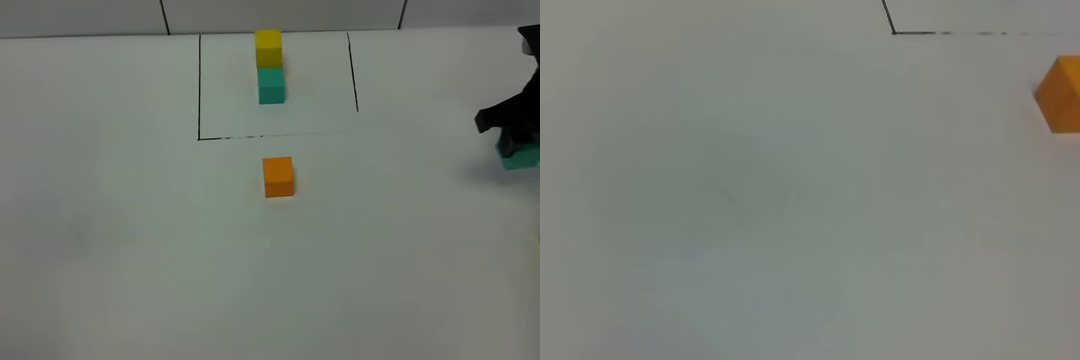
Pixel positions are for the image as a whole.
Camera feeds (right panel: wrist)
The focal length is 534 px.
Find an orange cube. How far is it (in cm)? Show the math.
Position in the image: (1070, 92)
Edges: (1065, 56), (1065, 132)
Size in the image = 132 − 56 = 76 px
Actual size ≈ 5.6 cm
Distance = focal length × actual size / size in the image = 534 × 5.6 / 76 = 39.3 cm
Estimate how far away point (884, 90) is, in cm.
42.4
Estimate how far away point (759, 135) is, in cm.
39.3
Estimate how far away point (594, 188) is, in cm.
36.0
